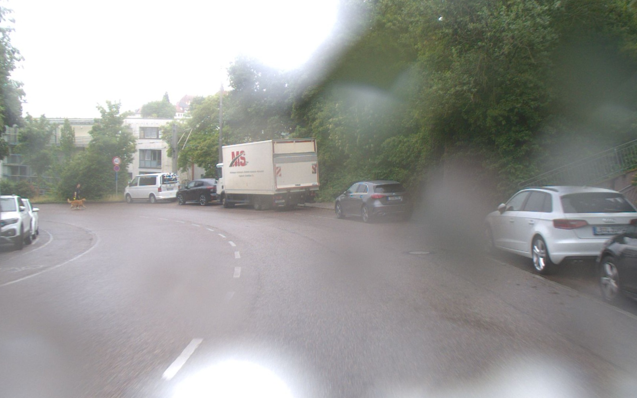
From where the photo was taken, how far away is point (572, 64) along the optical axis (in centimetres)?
2042

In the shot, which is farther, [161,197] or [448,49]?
[161,197]

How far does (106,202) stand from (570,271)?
138 ft

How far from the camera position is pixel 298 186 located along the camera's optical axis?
31.7 m

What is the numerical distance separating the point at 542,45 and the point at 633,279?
15227 millimetres

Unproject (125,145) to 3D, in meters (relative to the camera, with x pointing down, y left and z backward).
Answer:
(-3.95, 15.01, -49.75)

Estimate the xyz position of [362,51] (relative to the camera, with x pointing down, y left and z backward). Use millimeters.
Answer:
(-8737, -2703, -39696)

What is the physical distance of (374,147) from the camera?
1206 inches

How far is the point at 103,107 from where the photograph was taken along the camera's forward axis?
47.9 metres

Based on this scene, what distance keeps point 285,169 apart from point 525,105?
13565mm

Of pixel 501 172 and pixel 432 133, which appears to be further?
pixel 432 133

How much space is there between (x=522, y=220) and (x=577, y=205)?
1.48 meters

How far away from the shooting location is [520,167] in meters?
21.3

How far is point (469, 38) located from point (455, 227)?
706 centimetres

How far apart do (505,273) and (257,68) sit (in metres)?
50.1

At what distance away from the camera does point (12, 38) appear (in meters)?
25.2

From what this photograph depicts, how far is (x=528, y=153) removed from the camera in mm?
21540

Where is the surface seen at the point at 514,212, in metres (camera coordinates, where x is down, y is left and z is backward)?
(0.26, -3.75, -12.26)

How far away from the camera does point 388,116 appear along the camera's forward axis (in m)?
26.1

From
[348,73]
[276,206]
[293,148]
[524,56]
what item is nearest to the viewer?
[524,56]

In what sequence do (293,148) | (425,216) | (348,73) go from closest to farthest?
1. (425,216)
2. (293,148)
3. (348,73)

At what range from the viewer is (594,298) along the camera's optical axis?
844cm

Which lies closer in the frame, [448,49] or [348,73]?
[448,49]
